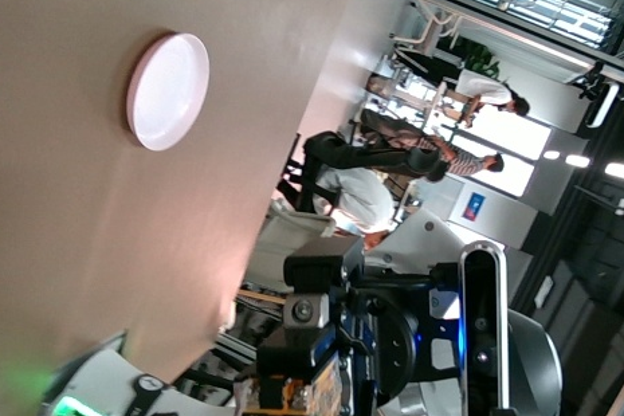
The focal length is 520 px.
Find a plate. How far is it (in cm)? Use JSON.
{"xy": [169, 82], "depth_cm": 79.5}
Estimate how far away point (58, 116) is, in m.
0.622
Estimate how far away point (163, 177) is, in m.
0.914
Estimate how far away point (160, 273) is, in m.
1.060
